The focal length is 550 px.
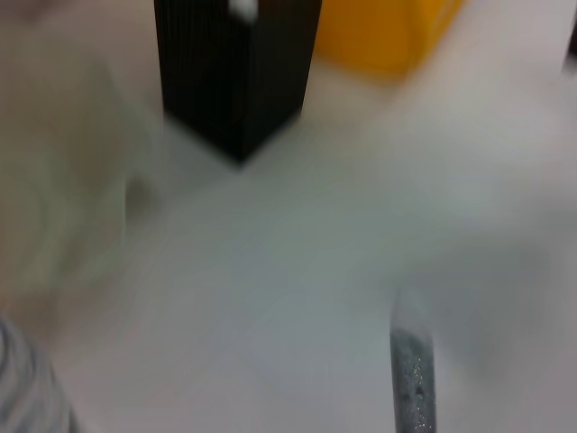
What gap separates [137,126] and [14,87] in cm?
10.0

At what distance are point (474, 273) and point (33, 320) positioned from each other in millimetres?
249

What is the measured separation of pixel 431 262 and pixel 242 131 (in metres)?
0.142

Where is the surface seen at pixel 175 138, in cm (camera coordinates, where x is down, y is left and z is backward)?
(-5.3, 7.1, -36.4)

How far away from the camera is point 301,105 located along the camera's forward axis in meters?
0.389

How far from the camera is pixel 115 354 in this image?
284 mm

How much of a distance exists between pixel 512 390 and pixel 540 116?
8.24 inches

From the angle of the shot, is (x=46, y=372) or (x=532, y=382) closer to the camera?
(x=46, y=372)

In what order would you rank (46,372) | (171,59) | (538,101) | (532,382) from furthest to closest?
(538,101)
(171,59)
(532,382)
(46,372)

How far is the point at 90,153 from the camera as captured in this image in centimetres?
32.6

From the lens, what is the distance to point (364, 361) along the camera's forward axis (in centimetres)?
29.5

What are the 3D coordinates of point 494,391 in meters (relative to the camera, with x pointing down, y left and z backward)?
(0.091, -0.112, -0.293)

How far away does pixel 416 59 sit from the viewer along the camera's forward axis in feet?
1.308

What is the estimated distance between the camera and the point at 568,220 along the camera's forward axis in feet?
1.174

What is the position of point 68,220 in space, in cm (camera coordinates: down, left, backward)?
(0.1, 12.4, -31.9)

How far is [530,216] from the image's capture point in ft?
1.169

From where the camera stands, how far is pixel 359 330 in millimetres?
304

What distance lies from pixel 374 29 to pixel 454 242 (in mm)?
166

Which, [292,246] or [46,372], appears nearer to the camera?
[46,372]

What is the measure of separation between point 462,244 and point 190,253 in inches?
6.52

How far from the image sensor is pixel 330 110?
389 millimetres

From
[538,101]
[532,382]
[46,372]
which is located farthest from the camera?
[538,101]

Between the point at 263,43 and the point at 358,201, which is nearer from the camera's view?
the point at 263,43
